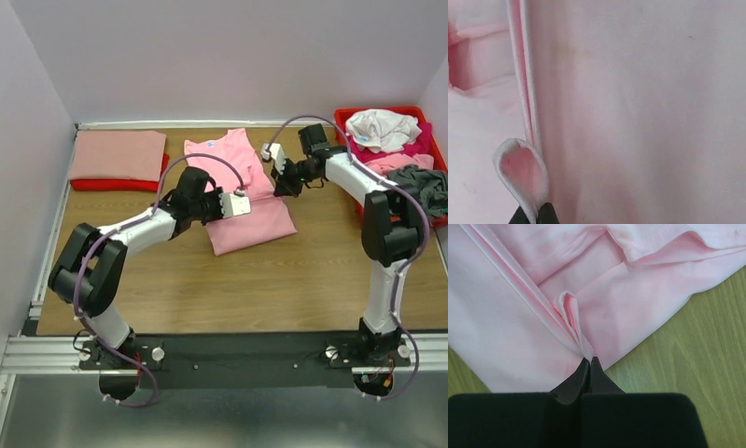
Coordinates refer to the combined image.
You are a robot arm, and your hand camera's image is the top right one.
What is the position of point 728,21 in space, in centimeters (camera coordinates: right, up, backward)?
(5.5, 3.8, -18.2)

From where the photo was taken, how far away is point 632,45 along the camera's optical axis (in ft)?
0.611

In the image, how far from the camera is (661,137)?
0.179 meters

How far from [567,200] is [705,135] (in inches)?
2.64

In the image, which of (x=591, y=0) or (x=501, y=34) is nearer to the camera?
(x=591, y=0)

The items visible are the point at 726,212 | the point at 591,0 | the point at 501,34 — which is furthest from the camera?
the point at 501,34

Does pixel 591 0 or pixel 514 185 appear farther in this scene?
pixel 591 0

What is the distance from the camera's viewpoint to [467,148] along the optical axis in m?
0.232

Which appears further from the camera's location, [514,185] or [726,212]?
[726,212]

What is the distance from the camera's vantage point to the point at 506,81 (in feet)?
0.760

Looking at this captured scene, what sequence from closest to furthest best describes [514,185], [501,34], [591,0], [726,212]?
[514,185]
[726,212]
[591,0]
[501,34]

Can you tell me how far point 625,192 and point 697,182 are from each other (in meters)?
0.031

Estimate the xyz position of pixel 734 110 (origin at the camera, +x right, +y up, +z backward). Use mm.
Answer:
(58, 0, -176)

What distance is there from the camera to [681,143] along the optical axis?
0.585 feet

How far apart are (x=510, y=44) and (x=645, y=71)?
3.75 inches

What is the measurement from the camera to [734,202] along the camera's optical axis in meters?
0.170

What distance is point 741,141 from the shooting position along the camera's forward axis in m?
0.174

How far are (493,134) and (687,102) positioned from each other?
112mm

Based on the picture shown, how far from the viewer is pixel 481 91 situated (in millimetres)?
235

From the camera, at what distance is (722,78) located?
17.9cm

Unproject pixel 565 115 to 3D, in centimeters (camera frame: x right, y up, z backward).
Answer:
(-1.5, -0.2, -18.3)

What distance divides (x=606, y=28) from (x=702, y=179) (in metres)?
0.080

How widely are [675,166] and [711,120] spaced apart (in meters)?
0.025
